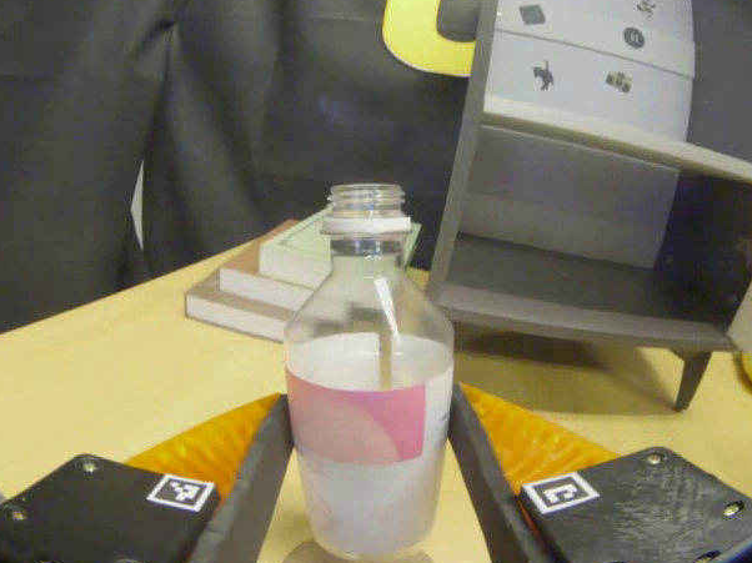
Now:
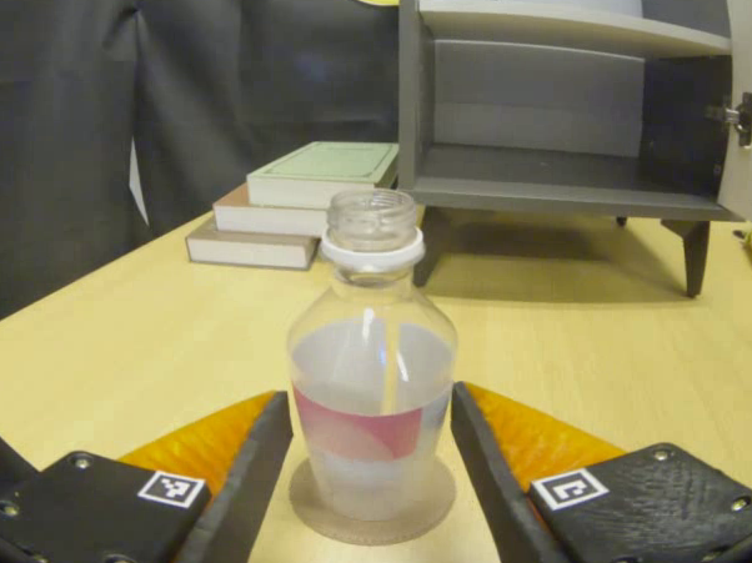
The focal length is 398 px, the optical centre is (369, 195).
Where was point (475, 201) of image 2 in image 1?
[495, 320]
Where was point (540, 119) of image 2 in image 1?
[567, 219]
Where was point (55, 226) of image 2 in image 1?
[48, 236]
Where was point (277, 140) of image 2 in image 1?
[291, 195]
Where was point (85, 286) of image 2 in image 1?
[71, 322]
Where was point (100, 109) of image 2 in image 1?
[116, 124]
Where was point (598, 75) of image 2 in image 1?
[632, 182]
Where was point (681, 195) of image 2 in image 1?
[693, 323]
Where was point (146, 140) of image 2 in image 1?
[157, 166]
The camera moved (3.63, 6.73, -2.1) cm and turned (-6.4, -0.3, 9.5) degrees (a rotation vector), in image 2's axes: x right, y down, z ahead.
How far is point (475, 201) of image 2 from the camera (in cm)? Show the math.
Match in image 1: (495, 320)
Lens distortion: too large to triangulate
Estimated depth: about 39.0 cm
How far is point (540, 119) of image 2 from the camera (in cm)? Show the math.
Match in image 1: (567, 219)
Lens distortion: too large to triangulate
Estimated depth: about 59.3 cm
